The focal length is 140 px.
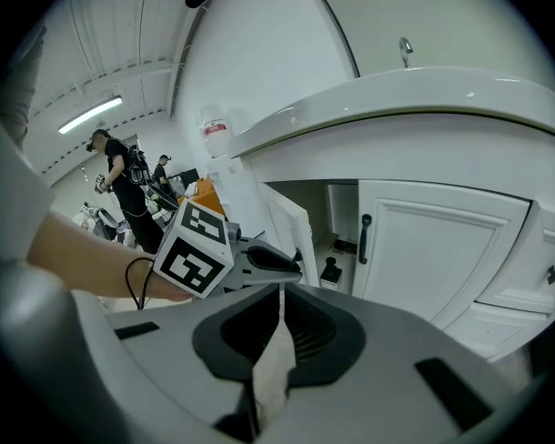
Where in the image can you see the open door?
(288, 228)

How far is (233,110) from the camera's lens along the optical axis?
1009mm

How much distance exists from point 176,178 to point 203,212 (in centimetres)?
352.2

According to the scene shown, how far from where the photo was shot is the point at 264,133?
251mm

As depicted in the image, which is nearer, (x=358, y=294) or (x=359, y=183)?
(x=359, y=183)

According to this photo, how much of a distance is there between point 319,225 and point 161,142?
4226 millimetres

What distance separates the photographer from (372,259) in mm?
260

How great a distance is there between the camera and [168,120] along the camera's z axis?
8.356ft

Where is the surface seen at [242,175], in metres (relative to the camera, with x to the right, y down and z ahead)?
(-0.329, -0.436, 1.223)

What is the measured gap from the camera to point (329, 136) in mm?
200

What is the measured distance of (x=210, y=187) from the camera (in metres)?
2.043

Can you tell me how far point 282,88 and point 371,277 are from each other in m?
1.007

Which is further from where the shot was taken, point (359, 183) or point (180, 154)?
point (180, 154)

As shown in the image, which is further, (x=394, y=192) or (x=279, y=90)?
(x=279, y=90)

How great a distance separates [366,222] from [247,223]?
129.5 cm

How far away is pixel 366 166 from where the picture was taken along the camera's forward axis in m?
0.186

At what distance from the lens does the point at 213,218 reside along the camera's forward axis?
0.575 feet

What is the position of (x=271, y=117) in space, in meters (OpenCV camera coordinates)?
(-0.012, -0.196, 0.220)
